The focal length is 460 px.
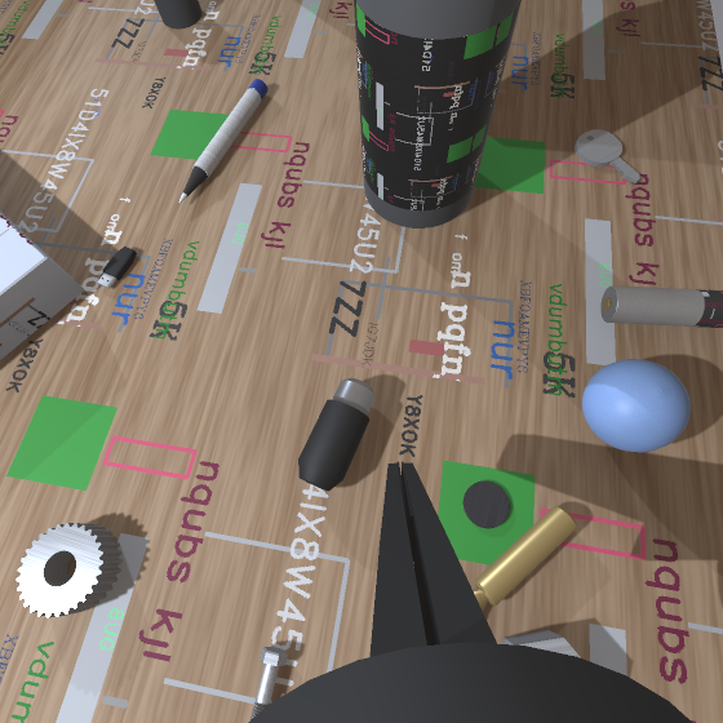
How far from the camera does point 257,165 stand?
11.29 inches

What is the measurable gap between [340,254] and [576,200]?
14.1 cm

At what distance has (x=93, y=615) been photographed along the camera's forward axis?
195mm

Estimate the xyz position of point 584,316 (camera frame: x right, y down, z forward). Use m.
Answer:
(0.116, -0.023, 0.237)

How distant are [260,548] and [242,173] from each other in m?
0.218

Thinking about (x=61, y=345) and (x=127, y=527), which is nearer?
(x=127, y=527)

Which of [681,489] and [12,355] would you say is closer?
[681,489]

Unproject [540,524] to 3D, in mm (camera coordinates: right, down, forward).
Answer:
(75, 69, 192)

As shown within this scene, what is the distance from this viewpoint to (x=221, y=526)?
20.7 centimetres

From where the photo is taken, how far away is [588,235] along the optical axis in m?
0.256

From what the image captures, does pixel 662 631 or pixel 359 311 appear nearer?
pixel 662 631

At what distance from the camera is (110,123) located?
30.7 cm

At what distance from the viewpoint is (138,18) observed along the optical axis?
1.142ft

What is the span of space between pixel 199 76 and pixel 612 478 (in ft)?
1.173

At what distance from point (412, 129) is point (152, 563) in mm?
223

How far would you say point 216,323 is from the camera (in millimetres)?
246

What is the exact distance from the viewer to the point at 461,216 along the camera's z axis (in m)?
0.265
